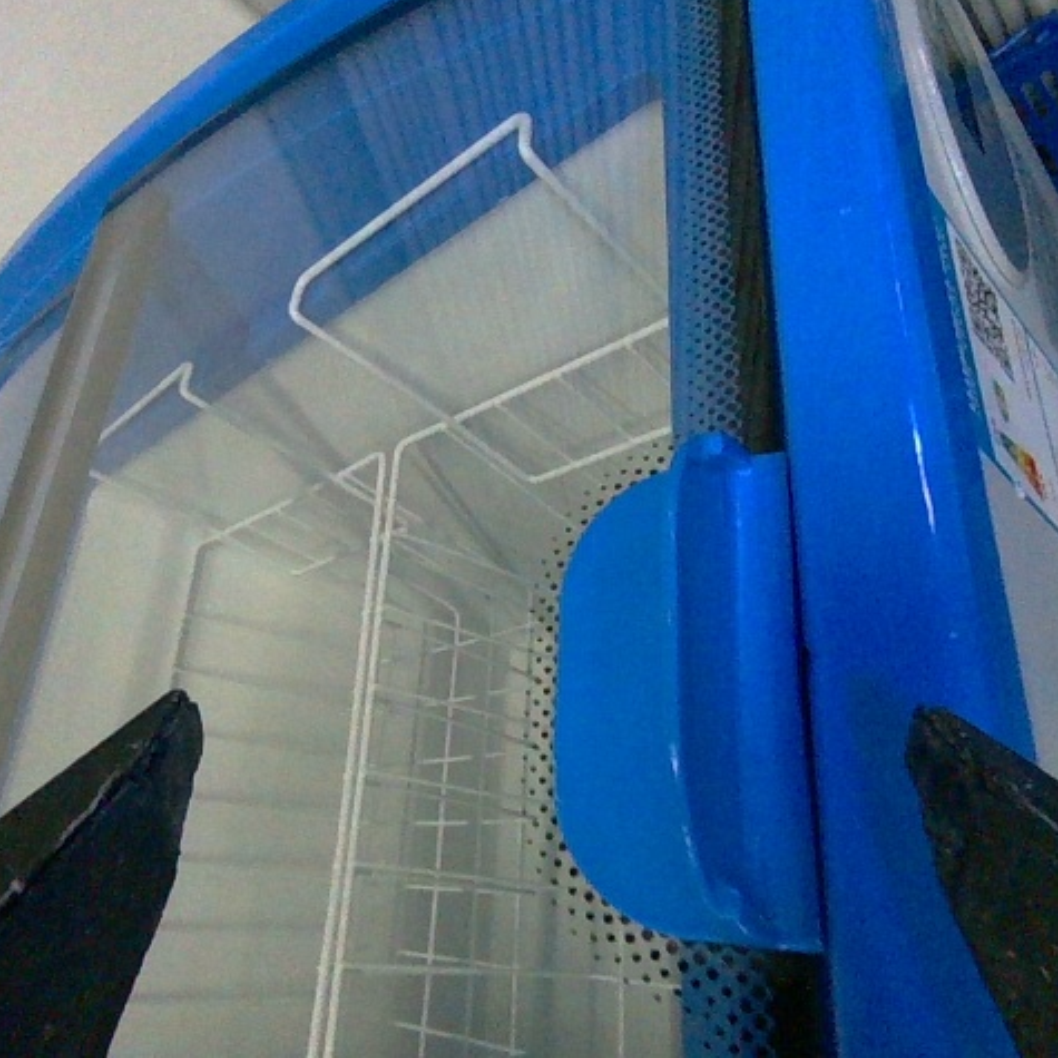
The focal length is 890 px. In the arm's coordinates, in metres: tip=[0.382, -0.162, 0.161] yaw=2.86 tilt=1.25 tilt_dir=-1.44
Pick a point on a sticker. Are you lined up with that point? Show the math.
Sticker: at (1041, 413)
Spot straight below the gripper: (742, 784)
Error right in the picture: about 0.033 m
Error up in the picture: about 0.098 m
Picture right, in the arm's axes = (cos(yaw), sin(yaw)) = (cos(2.86), sin(2.86)) = (-0.961, 0.278)
Picture up, in the arm's axes = (-sin(yaw), cos(yaw)) = (-0.278, -0.961)
Move = error right * picture right + error up * picture up = 0.033 * (-0.961, 0.278) + 0.098 * (-0.278, -0.961) = (-0.059, -0.085) m
Target = tip + move = (0.382, -0.162) + (-0.059, -0.085) = (0.323, -0.247) m
Distance to move = sqrt((-0.059)^2 + (-0.085)^2) = 0.103 m
Lined up (within 0.02 m)? 0.103 >= 0.02, so no
